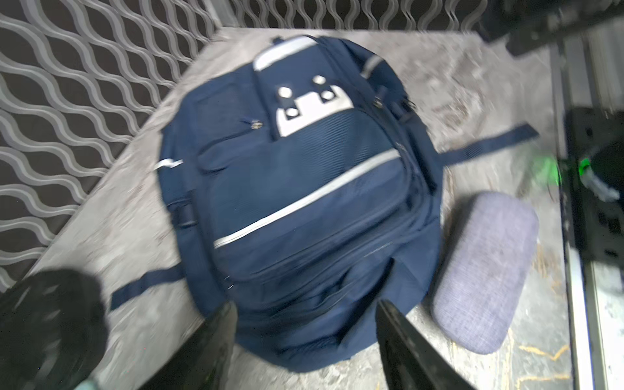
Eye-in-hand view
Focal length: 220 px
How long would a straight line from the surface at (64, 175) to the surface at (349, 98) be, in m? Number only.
0.521
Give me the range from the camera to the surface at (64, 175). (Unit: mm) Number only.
398
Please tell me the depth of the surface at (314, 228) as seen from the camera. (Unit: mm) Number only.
236
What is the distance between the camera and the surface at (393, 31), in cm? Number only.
46.3
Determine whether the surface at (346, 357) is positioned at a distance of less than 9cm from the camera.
No
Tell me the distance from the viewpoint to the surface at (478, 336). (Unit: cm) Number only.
19.6
